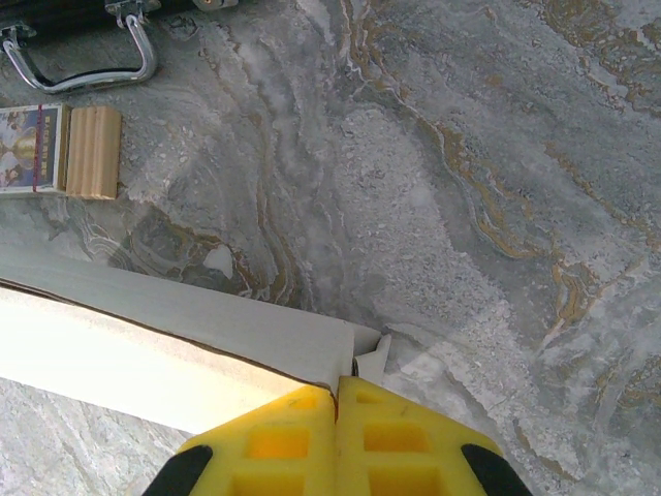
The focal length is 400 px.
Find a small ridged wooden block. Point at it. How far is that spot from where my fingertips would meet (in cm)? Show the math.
Where the fingertips would meet: pixel (336, 401), depth ≈ 9.3 cm
Small ridged wooden block: pixel (93, 171), depth ≈ 26.1 cm
Ahead = object depth − fingertip depth = 26.1 − 9.3 = 16.8 cm
Right of the fingertips ≈ -15.7 cm
Down from the fingertips ≈ -8.6 cm
Total distance = √(ahead² + right² + down²) = √(16.8² + (-15.7)² + (-8.6)²) = 24.5 cm
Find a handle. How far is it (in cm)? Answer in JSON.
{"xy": [106, 78], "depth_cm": 27.0}
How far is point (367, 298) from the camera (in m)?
0.229
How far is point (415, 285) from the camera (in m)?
0.223
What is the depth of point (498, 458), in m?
0.060
